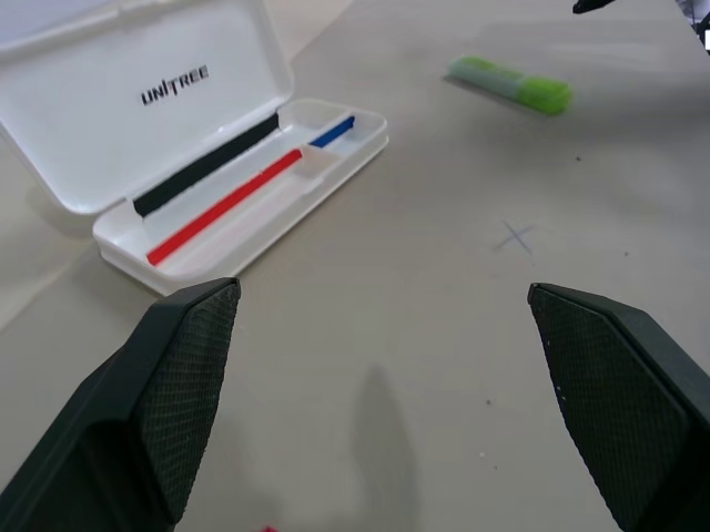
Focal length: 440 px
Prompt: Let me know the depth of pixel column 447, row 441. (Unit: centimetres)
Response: 17

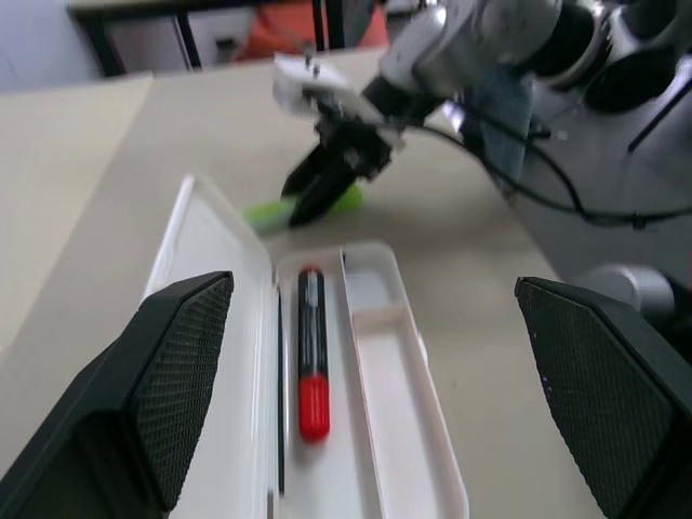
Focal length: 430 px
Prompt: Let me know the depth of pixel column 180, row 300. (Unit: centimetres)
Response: 8

